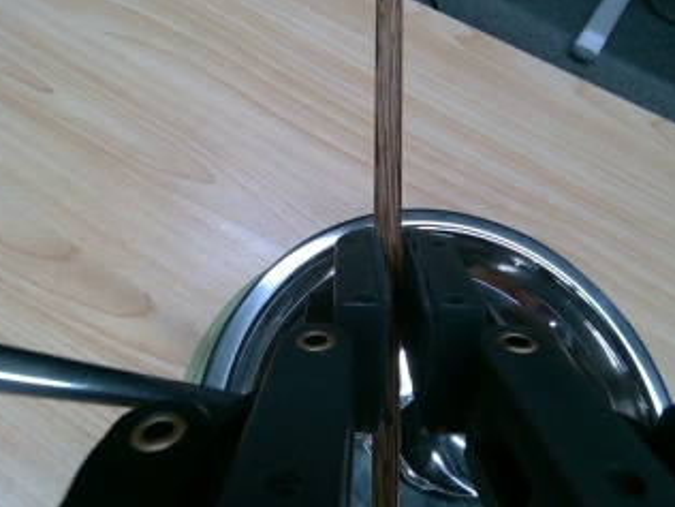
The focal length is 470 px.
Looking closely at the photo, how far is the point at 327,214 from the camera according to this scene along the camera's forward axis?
0.21 meters

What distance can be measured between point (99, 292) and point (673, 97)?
144.0cm

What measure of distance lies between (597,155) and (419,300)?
21.0cm

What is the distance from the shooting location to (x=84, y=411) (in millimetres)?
171

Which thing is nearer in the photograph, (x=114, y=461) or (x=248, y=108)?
(x=114, y=461)

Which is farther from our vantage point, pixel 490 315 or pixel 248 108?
pixel 248 108

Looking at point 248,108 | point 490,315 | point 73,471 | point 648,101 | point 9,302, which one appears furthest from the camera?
point 648,101

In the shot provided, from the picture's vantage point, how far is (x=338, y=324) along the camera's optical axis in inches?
3.10

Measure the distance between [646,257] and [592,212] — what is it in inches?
1.26

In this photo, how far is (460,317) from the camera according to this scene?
0.08m

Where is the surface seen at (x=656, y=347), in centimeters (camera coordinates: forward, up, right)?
(19.6, -4.1, 13.9)

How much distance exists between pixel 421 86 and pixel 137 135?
0.15 metres

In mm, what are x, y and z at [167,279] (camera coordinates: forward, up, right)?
(195, -11, -70)

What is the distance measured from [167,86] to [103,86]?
31mm

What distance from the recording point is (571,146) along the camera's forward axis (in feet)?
0.80

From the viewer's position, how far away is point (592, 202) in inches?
8.98

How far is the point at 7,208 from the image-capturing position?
205 millimetres

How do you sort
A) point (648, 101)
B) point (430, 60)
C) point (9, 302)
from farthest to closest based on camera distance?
point (648, 101) → point (430, 60) → point (9, 302)

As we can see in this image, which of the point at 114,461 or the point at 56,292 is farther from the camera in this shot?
the point at 56,292

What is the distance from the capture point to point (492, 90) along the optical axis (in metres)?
0.26

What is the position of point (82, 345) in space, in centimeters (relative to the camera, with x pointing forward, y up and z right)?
(18.1, -3.5, -9.8)

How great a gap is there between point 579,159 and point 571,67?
114.8 centimetres

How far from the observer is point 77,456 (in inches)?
6.47
